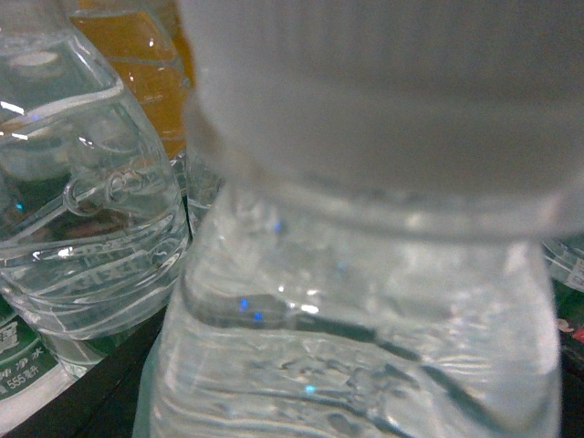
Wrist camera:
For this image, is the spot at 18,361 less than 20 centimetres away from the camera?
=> Yes
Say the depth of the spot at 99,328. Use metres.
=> Around 0.12 metres.
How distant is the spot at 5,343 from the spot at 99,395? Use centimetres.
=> 10 centimetres or so.
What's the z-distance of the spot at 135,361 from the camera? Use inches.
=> 3 inches or so.
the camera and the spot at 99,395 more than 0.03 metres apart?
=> Yes
